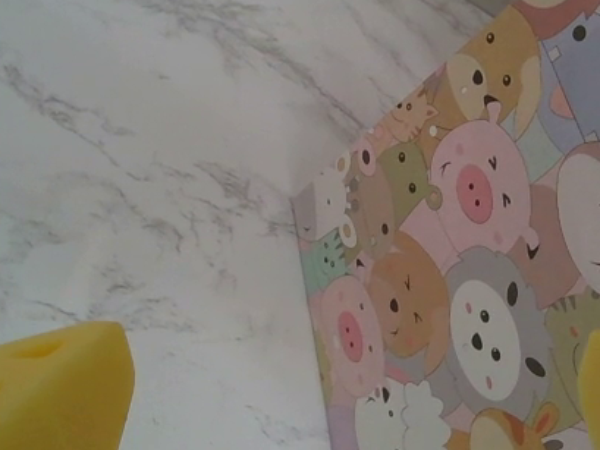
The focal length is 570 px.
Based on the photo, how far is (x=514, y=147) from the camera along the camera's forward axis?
0.230 meters

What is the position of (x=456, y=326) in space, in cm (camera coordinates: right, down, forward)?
(7.2, 4.6, 26.2)

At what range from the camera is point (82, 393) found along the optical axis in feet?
0.281

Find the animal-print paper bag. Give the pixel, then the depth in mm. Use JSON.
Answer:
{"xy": [544, 268], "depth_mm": 218}

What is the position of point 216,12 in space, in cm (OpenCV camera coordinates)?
(-6.3, -16.1, 42.8)

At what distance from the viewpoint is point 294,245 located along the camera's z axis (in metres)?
0.385

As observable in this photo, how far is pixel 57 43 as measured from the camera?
360 mm

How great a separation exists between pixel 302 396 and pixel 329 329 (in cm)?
4.2

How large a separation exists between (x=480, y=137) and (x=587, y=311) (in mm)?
86

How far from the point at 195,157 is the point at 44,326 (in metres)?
0.134

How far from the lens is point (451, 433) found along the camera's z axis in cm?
26.5

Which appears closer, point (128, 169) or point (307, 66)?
point (128, 169)

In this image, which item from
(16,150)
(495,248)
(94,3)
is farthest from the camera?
(94,3)

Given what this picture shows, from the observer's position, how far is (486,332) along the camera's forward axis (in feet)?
0.809

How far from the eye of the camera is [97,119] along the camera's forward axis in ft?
1.162

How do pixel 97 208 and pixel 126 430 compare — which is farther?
pixel 97 208

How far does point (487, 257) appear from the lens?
24.4 cm

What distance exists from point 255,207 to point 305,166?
0.055 meters
